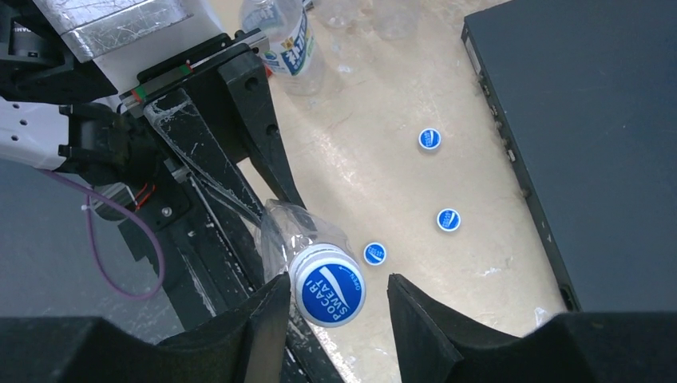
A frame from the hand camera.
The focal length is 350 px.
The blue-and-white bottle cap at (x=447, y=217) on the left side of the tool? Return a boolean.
false
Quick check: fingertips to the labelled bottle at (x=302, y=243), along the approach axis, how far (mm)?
27 mm
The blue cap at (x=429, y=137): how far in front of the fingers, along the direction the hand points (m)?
0.306 m
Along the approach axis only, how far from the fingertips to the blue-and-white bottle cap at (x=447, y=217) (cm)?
22.2 cm
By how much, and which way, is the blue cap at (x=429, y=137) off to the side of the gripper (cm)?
right by 11.8 cm
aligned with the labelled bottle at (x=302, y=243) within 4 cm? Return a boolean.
true
